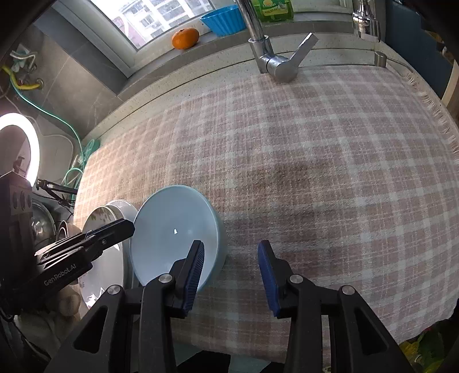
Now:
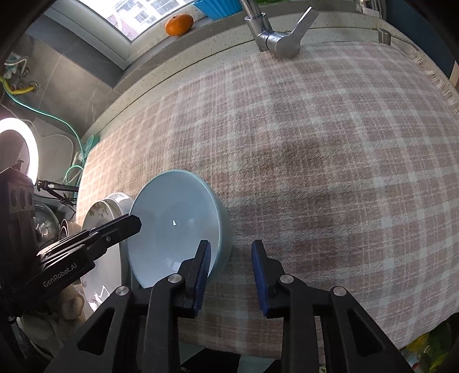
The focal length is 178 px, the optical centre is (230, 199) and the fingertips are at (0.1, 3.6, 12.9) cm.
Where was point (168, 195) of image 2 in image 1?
[171, 207]
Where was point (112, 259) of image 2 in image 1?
[111, 262]
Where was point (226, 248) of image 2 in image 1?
[221, 256]
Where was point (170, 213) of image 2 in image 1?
[173, 223]
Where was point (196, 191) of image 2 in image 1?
[197, 205]
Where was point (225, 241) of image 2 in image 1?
[221, 250]
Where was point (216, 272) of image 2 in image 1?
[211, 277]
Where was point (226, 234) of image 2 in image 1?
[222, 243]
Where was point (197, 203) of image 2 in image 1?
[196, 215]
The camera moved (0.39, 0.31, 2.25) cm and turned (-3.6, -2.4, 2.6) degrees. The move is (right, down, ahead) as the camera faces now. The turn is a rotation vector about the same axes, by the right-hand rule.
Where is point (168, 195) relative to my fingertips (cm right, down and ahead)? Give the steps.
Same point in image 1: (171, 207)
Lens distortion: small
With the camera's turn undone = (171, 207) rotated by (3.6, 2.4, -2.6) degrees = (179, 198)
Disparity in x = 179 - 168 = 11 px
Pixels from centre = 179 - 230 = -51 px
Depth = (focal length * move right - pixels from centre * move ahead) / disparity = (178 * 0.39 - (-51) * 2.25) / 11 = (69.42 - (-114.75)) / 11 = 184.17 / 11 = 16.7 cm
Right of the camera ≈ -6.1 cm
Down from the camera ≈ -0.4 cm
From the fingertips = (right, down, depth) - fingertips = (-6.1, -0.4, 16.7) - (0.1, 3.6, 12.9) = (-6.2, -4.0, 3.8) cm
Would closing now pinch that exact spot? no
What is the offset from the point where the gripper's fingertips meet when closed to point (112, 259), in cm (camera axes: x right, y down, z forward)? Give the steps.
Same point in image 1: (111, 262)
Lens distortion: noticeable, but triangulation still works here
With the camera's turn undone = (111, 262) rotated by (3.6, 2.4, -2.6) degrees = (126, 253)
Disparity in x = 126 - 112 = 14 px
Pixels from centre = 126 - 230 = -104 px
Depth = (focal length * move right - pixels from centre * move ahead) / disparity = (178 * 0.39 - (-104) * 2.25) / 14 = (69.42 - (-234)) / 14 = 303.42 / 14 = 21.7 cm
Right of the camera ≈ -18.3 cm
Down from the camera ≈ 9.3 cm
From the fingertips = (right, down, depth) - fingertips = (-18.3, 9.3, 21.7) - (0.1, 3.6, 12.9) = (-18.4, 5.7, 8.8) cm
Would closing now pinch that exact spot? no
